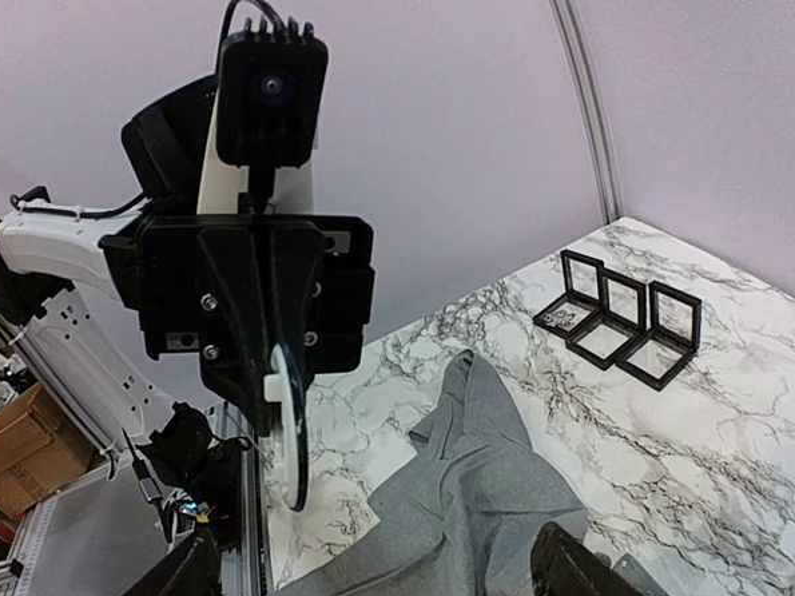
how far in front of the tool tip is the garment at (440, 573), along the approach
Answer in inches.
Around 6.3 in forward.
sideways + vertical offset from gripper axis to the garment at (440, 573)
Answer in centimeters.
Shift 6.0 cm right and 25.5 cm down.
